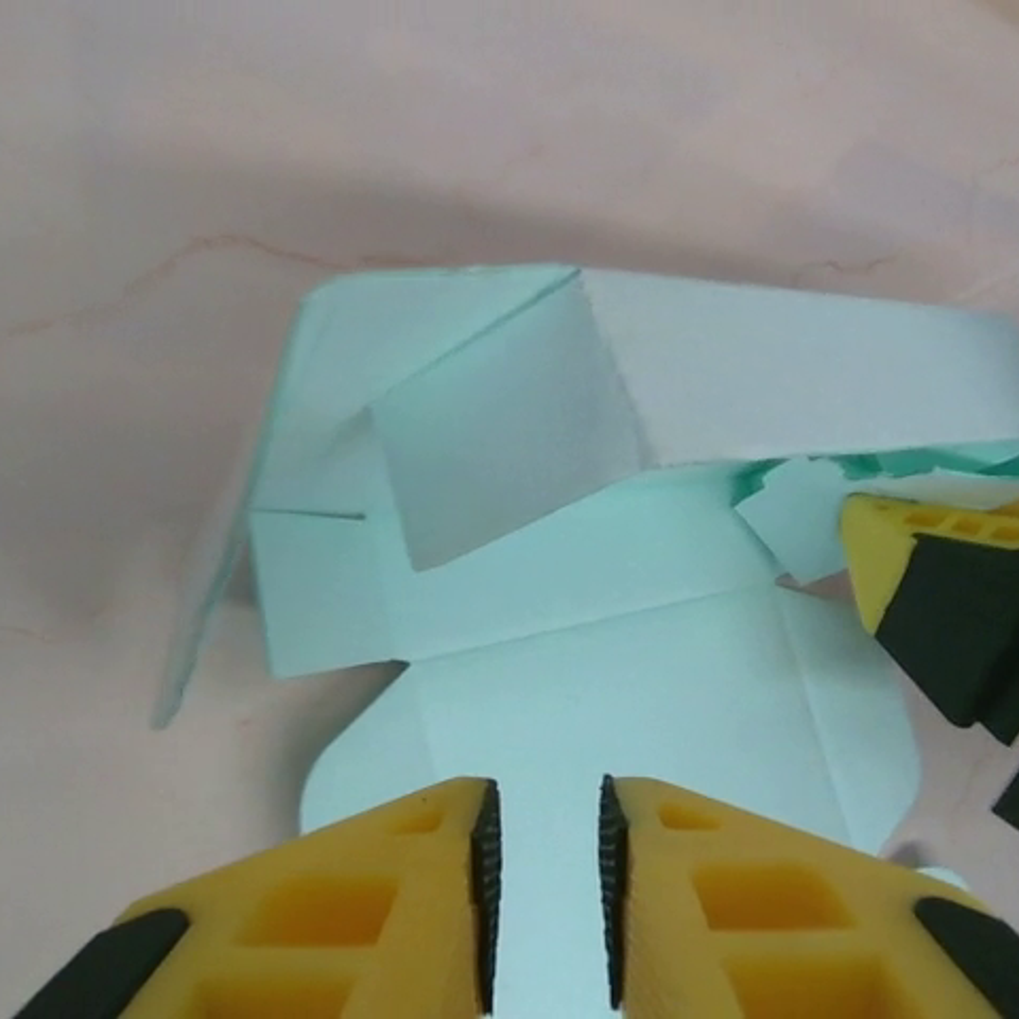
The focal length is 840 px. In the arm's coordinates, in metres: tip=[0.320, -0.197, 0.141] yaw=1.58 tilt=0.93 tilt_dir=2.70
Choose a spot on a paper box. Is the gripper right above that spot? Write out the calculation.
Paper box: at (559, 637)
Going straight down, the gripper lands at: (288, 820)
Offset right in the image ≈ 0.071 m
Offset up in the image ≈ 0.049 m
Image right, in the arm's axes = (cos(yaw), sin(yaw)) = (cos(1.58), sin(1.58)) = (-0.009, 1.000)
Image up, in the arm's axes = (-sin(yaw), cos(yaw)) = (-1.000, -0.009)
Move = offset right × image right + offset up × image up = 0.071 × (-0.009, 1.000) + 0.049 × (-1.000, -0.009) = (-0.050, 0.071) m
Goal = tip + move = (0.320, -0.197) + (-0.050, 0.071) = (0.270, -0.126) m
Length of the move = √((-0.050)² + 0.071²) = 0.087 m
Lined up (within 0.02 m)? 0.087 ≥ 0.02, so no
